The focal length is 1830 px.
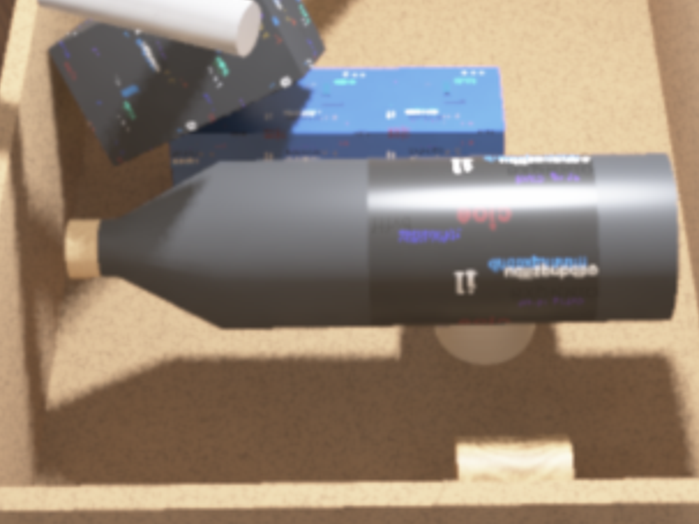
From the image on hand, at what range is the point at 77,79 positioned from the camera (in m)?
1.048

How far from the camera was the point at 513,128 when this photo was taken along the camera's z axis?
118.4cm

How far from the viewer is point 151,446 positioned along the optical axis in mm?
1026

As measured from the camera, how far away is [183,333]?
1078 millimetres

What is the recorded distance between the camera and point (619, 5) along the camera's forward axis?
126.1 centimetres

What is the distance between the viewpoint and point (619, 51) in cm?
123.0

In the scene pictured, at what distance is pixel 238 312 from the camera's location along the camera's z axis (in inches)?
36.72

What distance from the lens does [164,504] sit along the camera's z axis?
2.630 feet

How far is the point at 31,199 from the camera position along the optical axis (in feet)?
3.283
